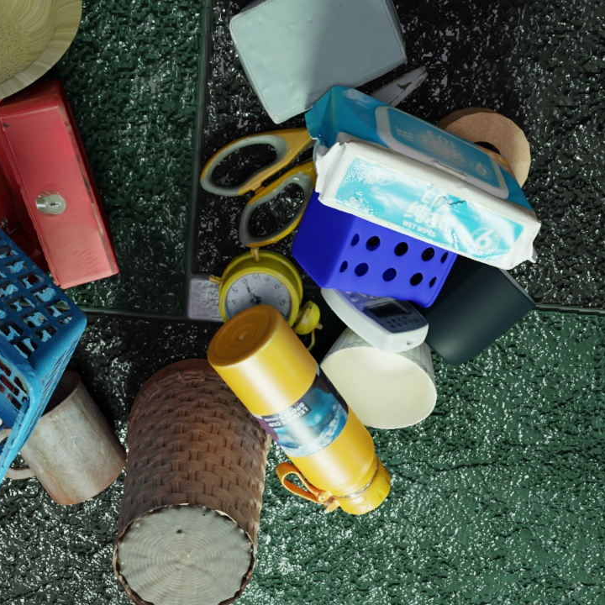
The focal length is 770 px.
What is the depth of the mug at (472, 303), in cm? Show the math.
Opposite edges: (429, 345), (507, 272)
Actual span ≈ 10.2 cm
Span in pixels = √((507 - 429)² + (345 - 272)²) = 107 px
Distance = focal length × actual span / span in pixels = 770 × 10.2 / 107 = 73.4 cm
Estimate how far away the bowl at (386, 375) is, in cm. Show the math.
Opposite edges: (321, 369), (433, 369)
Actual span ≈ 10.9 cm
Span in pixels = 433 - 321 = 112 px
Distance = focal length × actual span / span in pixels = 770 × 10.9 / 112 = 74.9 cm
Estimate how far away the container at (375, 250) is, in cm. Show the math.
Opposite edges: (296, 231), (438, 292)
Actual span ≈ 13.7 cm
Span in pixels = √((438 - 296)² + (292 - 231)²) = 155 px
Distance = focal length × actual span / span in pixels = 770 × 13.7 / 155 = 68.1 cm
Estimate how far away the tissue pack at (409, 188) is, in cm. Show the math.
Opposite edges: (312, 136), (539, 224)
Actual span ≈ 19.9 cm
Span in pixels = √((539 - 312)² + (224 - 136)²) = 243 px
Distance = focal length × actual span / span in pixels = 770 × 19.9 / 243 = 63.1 cm
